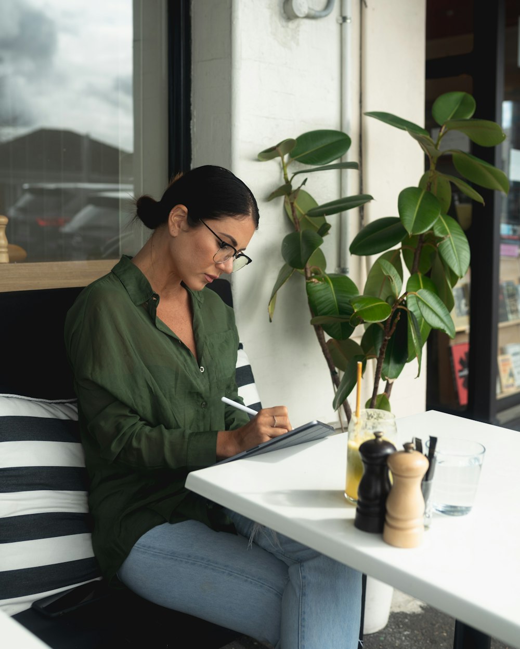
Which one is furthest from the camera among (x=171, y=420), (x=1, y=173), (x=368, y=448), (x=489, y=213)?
(x=489, y=213)

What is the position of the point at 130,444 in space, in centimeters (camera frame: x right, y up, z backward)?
(-27, -25, -150)

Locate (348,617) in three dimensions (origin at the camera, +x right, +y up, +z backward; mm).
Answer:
(177, -586, -1447)

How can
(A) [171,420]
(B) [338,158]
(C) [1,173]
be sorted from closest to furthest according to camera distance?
1. (A) [171,420]
2. (C) [1,173]
3. (B) [338,158]

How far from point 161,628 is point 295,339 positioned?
1395mm

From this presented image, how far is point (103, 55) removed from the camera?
2.29 metres

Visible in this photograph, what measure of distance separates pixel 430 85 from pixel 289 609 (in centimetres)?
351

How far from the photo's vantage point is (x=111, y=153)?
2350 mm

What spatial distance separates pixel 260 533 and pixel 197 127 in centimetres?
149

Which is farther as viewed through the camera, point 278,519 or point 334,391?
point 334,391

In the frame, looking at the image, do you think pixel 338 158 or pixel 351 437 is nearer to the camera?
pixel 351 437

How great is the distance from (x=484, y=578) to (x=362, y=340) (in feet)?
4.91

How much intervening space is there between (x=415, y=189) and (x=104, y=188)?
1.01m

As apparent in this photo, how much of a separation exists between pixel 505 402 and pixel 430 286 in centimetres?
199

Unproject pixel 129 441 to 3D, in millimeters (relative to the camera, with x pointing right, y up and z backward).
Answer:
(-272, -243, -1509)

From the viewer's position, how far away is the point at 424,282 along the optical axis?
95.6 inches

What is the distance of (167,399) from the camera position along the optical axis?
163cm

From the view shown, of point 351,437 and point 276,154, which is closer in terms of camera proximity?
point 351,437

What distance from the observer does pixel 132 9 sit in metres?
2.38

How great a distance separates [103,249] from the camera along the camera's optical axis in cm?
235

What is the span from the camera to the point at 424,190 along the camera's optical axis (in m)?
2.40

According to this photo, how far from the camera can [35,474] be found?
1.58m

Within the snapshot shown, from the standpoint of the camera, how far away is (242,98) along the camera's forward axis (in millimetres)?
2414
